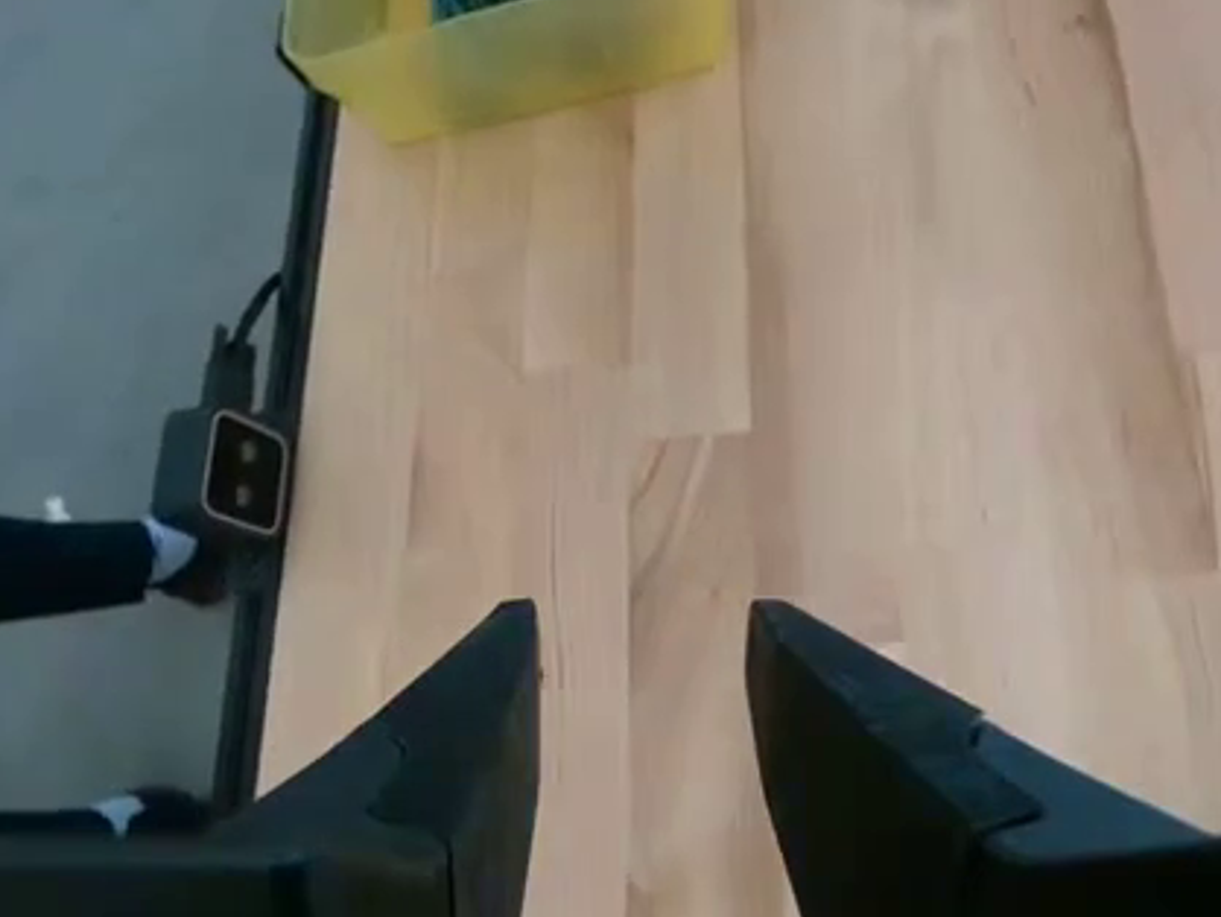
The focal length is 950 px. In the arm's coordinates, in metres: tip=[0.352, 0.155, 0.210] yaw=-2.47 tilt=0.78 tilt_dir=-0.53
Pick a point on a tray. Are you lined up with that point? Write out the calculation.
Tray: pixel (486, 74)
Where the gripper would land if lowered straight down: (827, 763)
Error right in the image ≈ -0.112 m
Error up in the image ≈ 0.279 m
Image right, in the arm's axes = (cos(yaw), sin(yaw)) = (cos(-2.47), sin(-2.47)) = (-0.783, -0.622)
Image up, in the arm's axes = (-sin(yaw), cos(yaw)) = (0.622, -0.783)
Move = error right × image right + error up × image up = -0.112 × (-0.783, -0.622) + 0.279 × (0.622, -0.783) = (0.261, -0.149) m
Goal = tip + move = (0.352, 0.155) + (0.261, -0.149) = (0.613, 0.006) m
Distance to move = √(0.261² + (-0.149)²) = 0.301 m
Lined up (within 0.02 m)? 0.301 ≥ 0.02, so no
